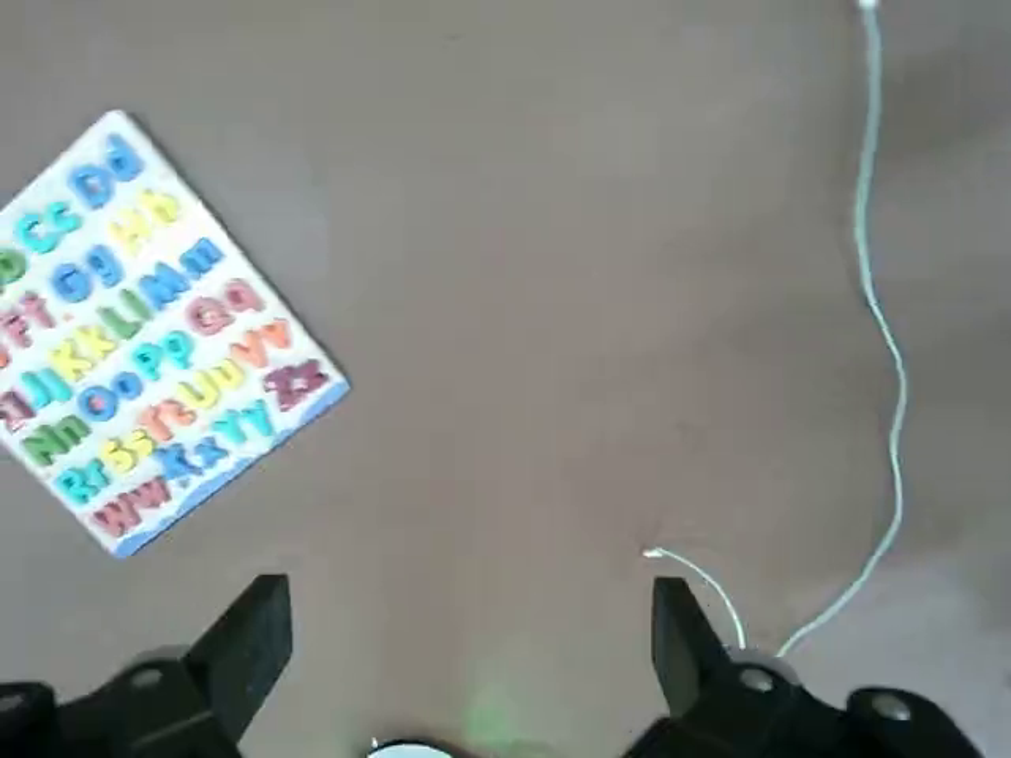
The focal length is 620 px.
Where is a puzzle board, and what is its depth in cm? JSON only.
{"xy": [150, 332], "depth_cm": 54.9}
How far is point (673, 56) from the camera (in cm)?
50.0
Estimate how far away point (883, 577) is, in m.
0.625
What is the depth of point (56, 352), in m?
0.552
